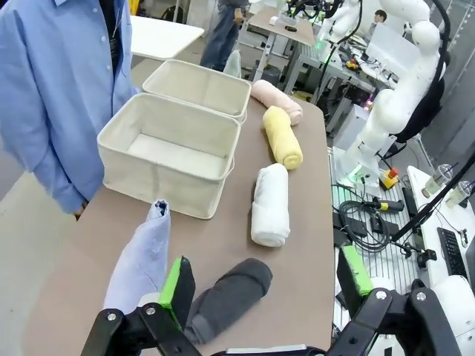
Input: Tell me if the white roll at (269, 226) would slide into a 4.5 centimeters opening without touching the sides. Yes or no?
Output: no
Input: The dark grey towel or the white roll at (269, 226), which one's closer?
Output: the dark grey towel
